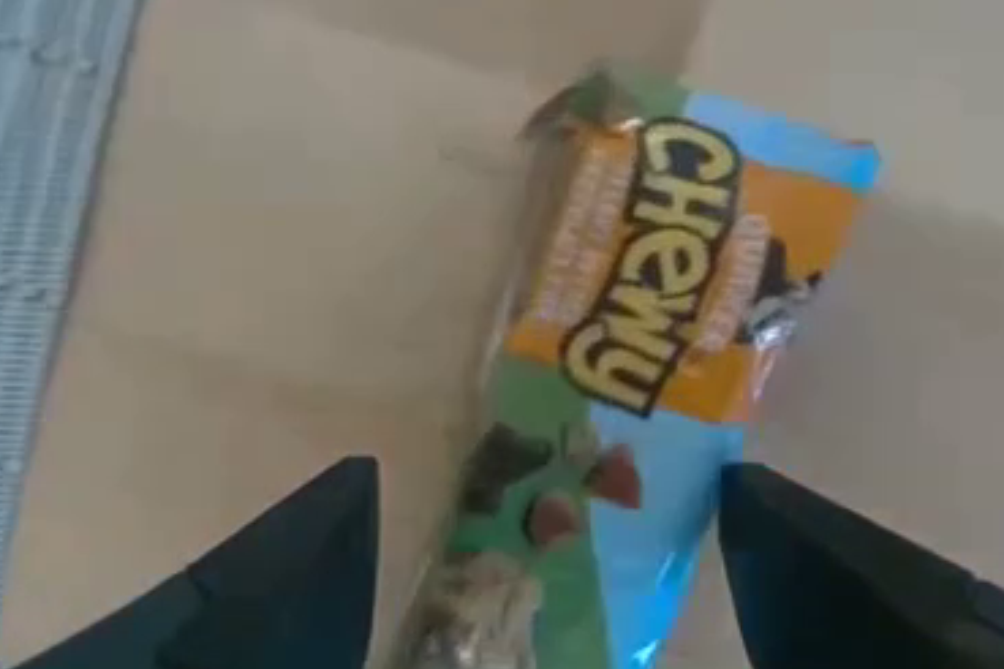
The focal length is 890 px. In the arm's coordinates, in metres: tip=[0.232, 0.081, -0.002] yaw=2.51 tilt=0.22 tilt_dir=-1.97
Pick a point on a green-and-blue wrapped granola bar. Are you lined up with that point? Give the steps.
Green-and-blue wrapped granola bar: pixel (632, 444)
Going straight down, the gripper lands at: (567, 498)
Offset right in the picture ≈ 0.008 m
Offset up in the picture ≈ 0.008 m
Picture right, in the arm's axes = (cos(yaw), sin(yaw)) = (cos(2.51), sin(2.51)) = (-0.807, 0.590)
Picture up, in the arm's axes = (-sin(yaw), cos(yaw)) = (-0.590, -0.807)
Move = offset right · picture right + offset up · picture up = 0.008 · (-0.807, 0.590) + 0.008 · (-0.590, -0.807) = (-0.011, -0.002) m
Goal = tip + move = (0.232, 0.081) + (-0.011, -0.002) = (0.221, 0.079) m
Distance to move = √((-0.011)² + (-0.002)²) = 0.011 m
Lined up (within 0.02 m)? 0.011 < 0.02, so yes
